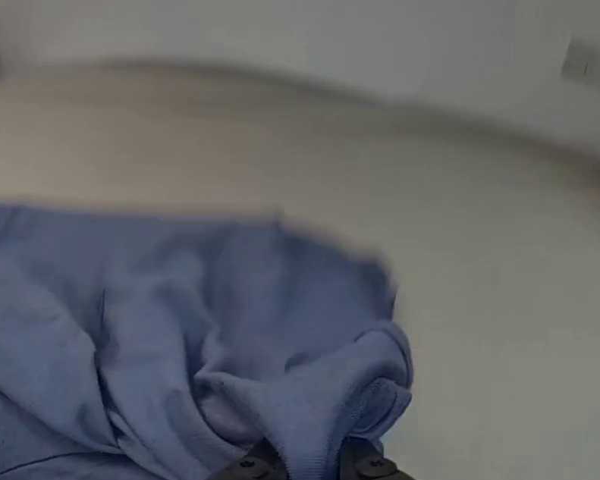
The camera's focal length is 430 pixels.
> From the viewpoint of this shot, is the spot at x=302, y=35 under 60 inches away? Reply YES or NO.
YES.
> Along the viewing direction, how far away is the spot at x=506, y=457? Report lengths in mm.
Approx. 303 millimetres.
